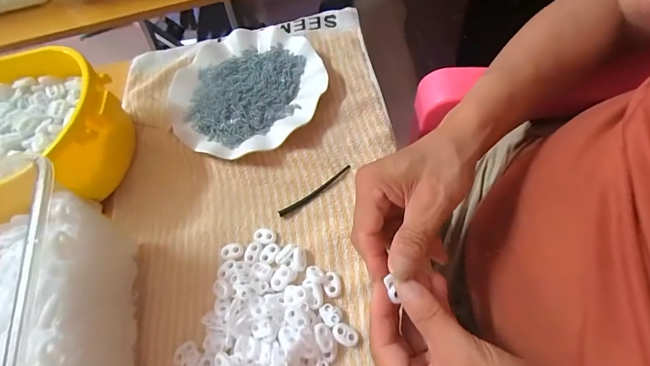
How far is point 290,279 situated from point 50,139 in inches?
11.31

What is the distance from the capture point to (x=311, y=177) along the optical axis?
0.365 m

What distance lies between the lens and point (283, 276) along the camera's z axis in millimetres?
313

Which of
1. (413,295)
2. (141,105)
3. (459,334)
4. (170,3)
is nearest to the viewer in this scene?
(459,334)

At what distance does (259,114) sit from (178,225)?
0.149 meters

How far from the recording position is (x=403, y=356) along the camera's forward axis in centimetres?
23.0

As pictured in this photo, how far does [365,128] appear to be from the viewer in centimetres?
37.9

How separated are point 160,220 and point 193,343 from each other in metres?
0.135

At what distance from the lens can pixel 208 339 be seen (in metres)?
0.298

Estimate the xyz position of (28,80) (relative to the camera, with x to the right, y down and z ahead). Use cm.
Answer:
(-32.3, -11.2, 38.1)

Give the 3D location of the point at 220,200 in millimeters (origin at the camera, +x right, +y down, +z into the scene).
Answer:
(-111, 19, 373)

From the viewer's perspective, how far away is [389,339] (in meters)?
0.236

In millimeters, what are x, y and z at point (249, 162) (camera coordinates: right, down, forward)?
(-82, -23, 381)

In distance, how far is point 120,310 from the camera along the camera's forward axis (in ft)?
0.971

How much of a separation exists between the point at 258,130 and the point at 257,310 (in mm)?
191

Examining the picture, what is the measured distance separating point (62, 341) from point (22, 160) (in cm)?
21.6

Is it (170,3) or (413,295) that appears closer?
(413,295)

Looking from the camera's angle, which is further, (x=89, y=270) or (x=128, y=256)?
(x=128, y=256)

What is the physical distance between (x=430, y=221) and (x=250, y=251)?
0.580 ft

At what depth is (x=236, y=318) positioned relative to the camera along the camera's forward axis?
0.292 meters

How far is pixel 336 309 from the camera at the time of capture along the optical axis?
298mm

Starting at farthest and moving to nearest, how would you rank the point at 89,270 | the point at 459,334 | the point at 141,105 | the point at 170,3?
the point at 170,3 > the point at 141,105 > the point at 89,270 > the point at 459,334

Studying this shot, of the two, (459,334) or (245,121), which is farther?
(245,121)
